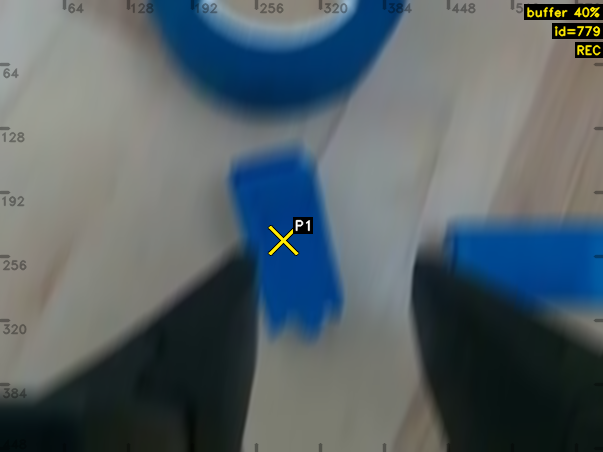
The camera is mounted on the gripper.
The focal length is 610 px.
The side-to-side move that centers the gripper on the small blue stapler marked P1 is 1.0 centimeters to the left.
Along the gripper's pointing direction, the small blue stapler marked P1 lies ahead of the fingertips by 1.7 centimeters.
